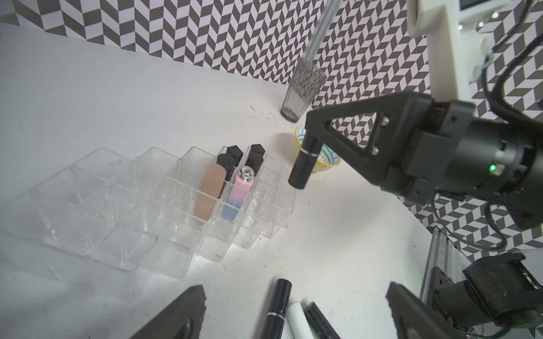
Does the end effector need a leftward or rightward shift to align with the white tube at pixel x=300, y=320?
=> My answer: right.
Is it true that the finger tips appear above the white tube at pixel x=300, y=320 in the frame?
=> Yes.
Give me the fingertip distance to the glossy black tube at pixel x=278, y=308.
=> I estimate 139 mm.
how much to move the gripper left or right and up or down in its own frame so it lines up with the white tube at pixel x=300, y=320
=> Shift 13 mm to the right and 138 mm down.
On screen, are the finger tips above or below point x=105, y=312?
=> In the photo, the finger tips are above point x=105, y=312.
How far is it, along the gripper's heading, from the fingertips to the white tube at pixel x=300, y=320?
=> Around 63 mm to go.
